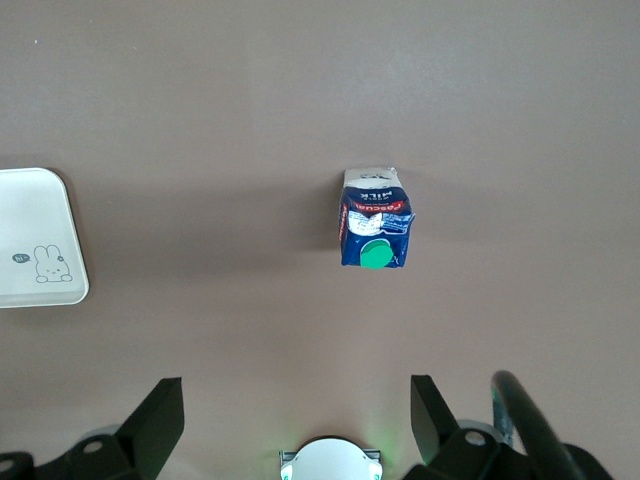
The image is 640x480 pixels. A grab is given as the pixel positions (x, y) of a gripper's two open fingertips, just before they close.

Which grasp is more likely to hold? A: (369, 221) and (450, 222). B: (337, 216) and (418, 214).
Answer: B

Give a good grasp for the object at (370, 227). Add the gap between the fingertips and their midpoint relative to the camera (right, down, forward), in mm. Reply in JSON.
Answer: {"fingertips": [[336, 223], [416, 228]], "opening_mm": 85, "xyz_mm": [57, -16, 411]}

